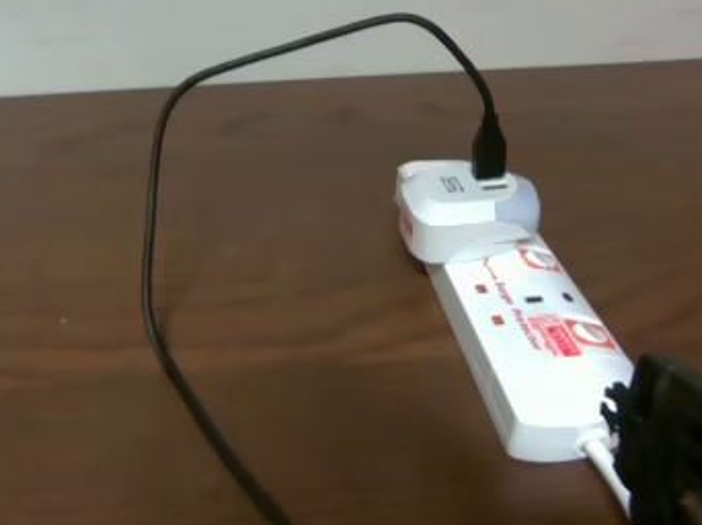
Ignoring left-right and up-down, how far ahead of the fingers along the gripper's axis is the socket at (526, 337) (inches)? Looks like 6.6 inches.
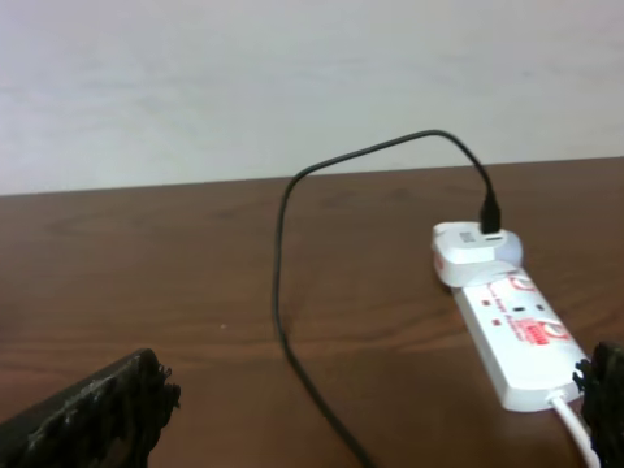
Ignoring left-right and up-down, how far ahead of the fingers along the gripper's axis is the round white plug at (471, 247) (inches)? Looks like 9.0 inches.
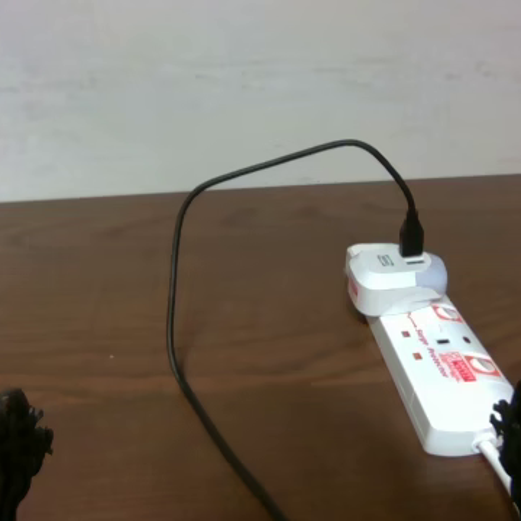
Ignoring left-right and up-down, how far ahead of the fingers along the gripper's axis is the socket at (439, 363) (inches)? Looks like 6.7 inches.
